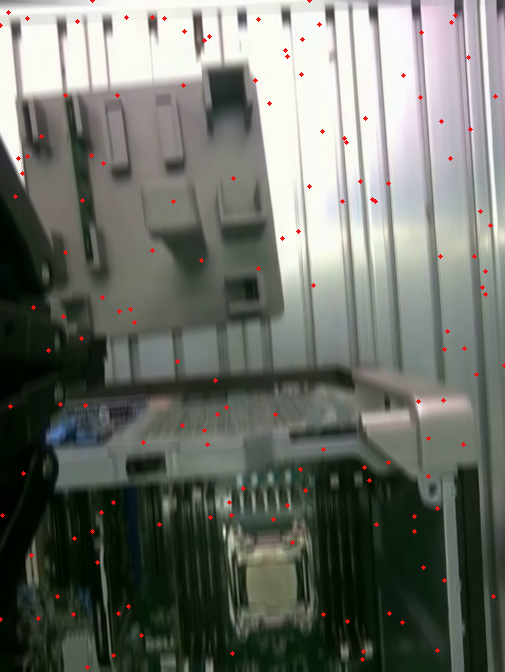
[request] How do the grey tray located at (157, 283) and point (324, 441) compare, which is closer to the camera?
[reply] point (324, 441)
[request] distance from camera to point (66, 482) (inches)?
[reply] 8.0
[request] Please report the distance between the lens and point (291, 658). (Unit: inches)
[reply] 14.4
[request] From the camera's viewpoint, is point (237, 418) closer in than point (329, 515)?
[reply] yes
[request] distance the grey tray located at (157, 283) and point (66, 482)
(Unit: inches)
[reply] 7.8
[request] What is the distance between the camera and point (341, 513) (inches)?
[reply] 14.2
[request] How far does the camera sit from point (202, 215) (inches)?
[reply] 14.3
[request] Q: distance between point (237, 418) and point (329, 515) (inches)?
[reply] 6.5
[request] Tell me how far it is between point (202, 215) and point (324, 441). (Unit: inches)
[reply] 8.9
